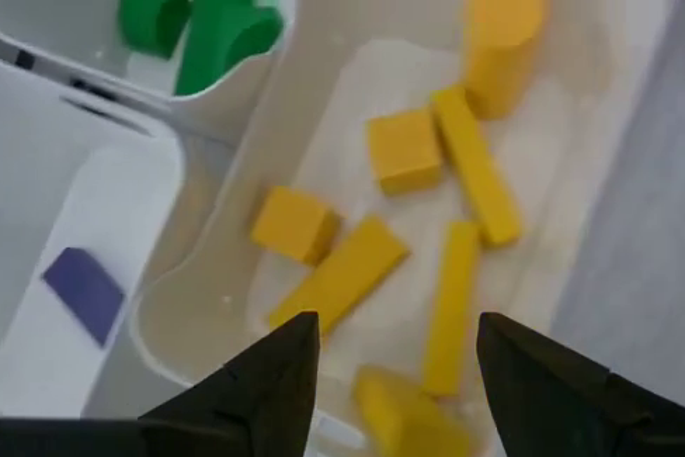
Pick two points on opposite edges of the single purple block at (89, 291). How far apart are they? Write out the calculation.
Actual size ≈ 2.8 cm
Edge pixels: (68, 310), (109, 275)
Size in pixels = √((109 − 68)² + (310 − 275)²) = 54 px
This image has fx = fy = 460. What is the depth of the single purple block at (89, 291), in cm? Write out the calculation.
Depth = focal length × actual size / size in pixels = 460 × 2.8 / 54 = 23.9 cm
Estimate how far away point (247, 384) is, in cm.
7.1
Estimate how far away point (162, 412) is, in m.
0.063
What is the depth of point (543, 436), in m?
0.074
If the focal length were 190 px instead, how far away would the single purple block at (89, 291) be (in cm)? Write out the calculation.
Depth = focal length × actual size / size in pixels = 190 × 2.8 / 54 = 9.9 cm
